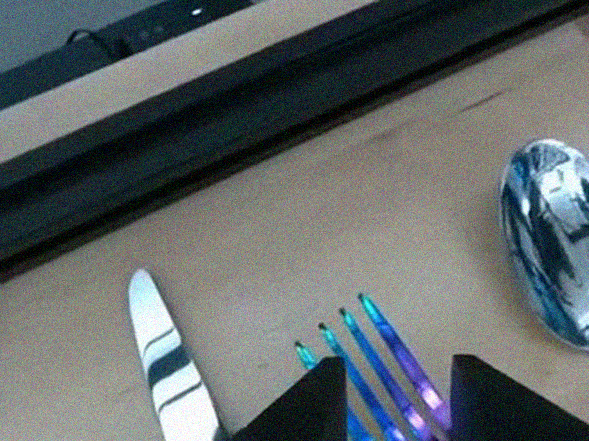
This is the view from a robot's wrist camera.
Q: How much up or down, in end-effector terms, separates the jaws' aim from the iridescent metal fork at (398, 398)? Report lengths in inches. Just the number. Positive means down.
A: 1.0
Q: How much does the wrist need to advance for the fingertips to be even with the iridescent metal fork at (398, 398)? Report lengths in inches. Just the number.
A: 1.4
